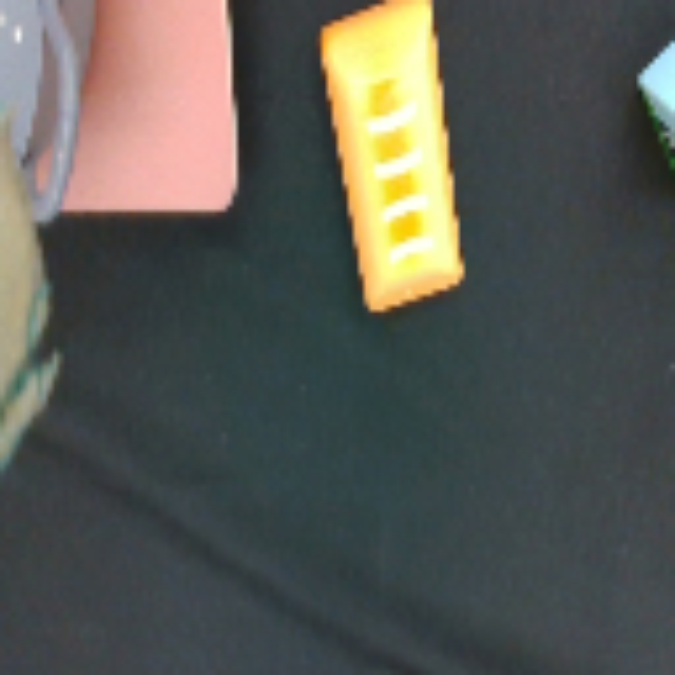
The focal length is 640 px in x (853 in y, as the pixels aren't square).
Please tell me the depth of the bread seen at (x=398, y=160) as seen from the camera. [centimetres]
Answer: 29.6 cm
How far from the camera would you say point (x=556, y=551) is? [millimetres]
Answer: 397 mm
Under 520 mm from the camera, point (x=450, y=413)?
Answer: yes
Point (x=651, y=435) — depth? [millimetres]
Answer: 372 mm
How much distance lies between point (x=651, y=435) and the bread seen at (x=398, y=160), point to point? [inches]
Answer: 7.8 in
